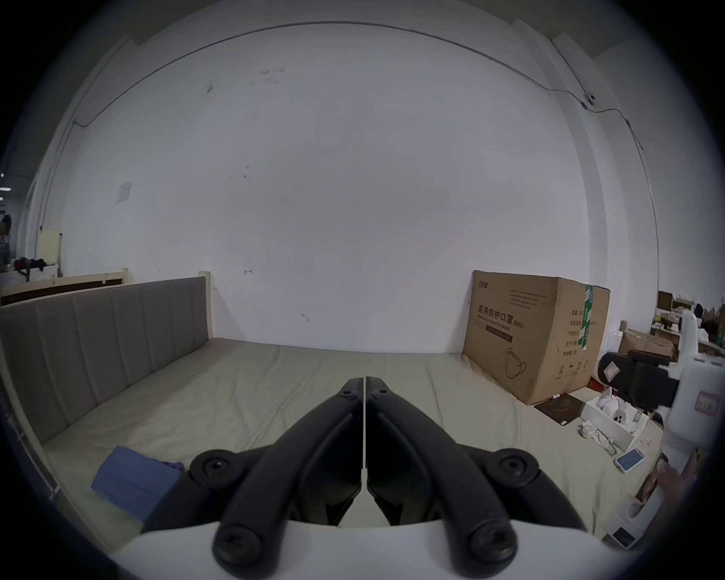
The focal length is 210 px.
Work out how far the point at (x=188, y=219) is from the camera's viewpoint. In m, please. approximately 0.982 m
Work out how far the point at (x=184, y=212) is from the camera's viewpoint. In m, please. approximately 0.972 m
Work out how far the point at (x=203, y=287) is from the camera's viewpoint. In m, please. approximately 0.963 m
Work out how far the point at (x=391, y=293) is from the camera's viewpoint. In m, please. approximately 1.128 m
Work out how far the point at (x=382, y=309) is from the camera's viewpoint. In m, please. approximately 1.133 m
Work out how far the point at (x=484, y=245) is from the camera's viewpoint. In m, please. approximately 1.138 m
